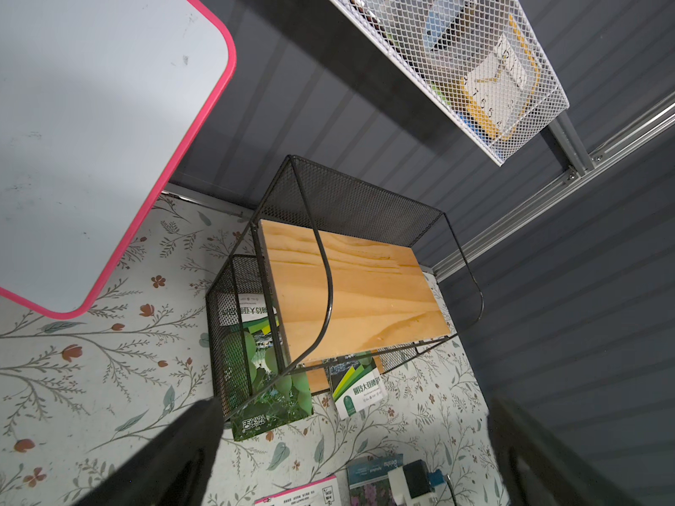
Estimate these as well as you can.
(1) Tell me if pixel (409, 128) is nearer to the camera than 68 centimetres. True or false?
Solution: True
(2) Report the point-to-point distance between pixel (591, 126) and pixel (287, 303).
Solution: Approx. 71.6 centimetres
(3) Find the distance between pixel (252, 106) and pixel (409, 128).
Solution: Approx. 26.5 centimetres
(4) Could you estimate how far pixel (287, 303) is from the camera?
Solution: Approx. 27.6 centimetres
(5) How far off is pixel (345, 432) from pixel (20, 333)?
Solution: Approx. 39.0 centimetres
